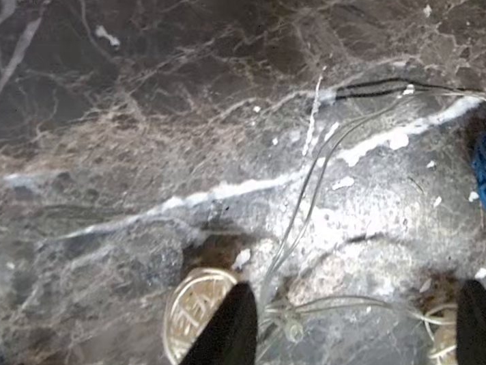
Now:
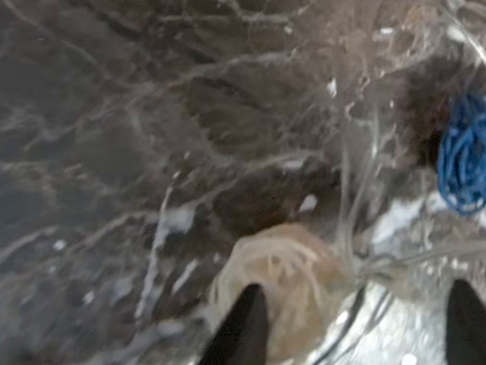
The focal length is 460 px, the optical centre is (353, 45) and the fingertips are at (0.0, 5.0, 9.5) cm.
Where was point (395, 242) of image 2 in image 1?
[466, 118]
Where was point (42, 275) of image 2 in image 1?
[248, 126]
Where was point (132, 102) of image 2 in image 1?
[296, 20]
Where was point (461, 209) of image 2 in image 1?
out of view
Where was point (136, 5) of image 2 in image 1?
out of view
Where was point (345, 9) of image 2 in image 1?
out of view
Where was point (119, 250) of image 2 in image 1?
[292, 114]
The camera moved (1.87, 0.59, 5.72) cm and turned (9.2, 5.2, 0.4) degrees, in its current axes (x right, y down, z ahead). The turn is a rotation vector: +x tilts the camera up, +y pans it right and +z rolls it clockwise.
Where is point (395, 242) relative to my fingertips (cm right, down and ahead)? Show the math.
In image 1: (466, 118)
Lens distortion: small, but non-square pixels can throw off triangulation
Depth by eye ~ 13.5 cm
Right of the camera ~ 1.2 cm
Down from the camera ~ 5.4 cm
Offset = (right, down, depth) - fingertips = (1.2, 5.4, 13.5) - (0.0, 5.0, 9.5) = (1.2, 0.4, 4.0) cm
If I closed now, would that point be between the fingertips? no
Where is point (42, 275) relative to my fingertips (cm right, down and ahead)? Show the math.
In image 1: (248, 126)
Lens distortion: small
With the camera's turn undone = (248, 126) rotated by (-9.2, -5.2, -0.4) degrees = (198, 209)
Shift in x = 198 - 42 = 156 px
Pixels from centre = 198 - 353 = -155 px
Depth = (focal length * move right - pixels from centre * move ahead) / shift = (460 * 1.87 - (-155) * 5.72) / 156 = (860.2 - (-886.6)) / 156 = 1746.8 / 156 = 11.2 cm
Right of the camera ~ -7.6 cm
Down from the camera ~ 5.3 cm
Offset = (right, down, depth) - fingertips = (-7.6, 5.3, 11.2) - (0.0, 5.0, 9.5) = (-7.6, 0.3, 1.7) cm
If I closed now, would that point be between the fingertips? no
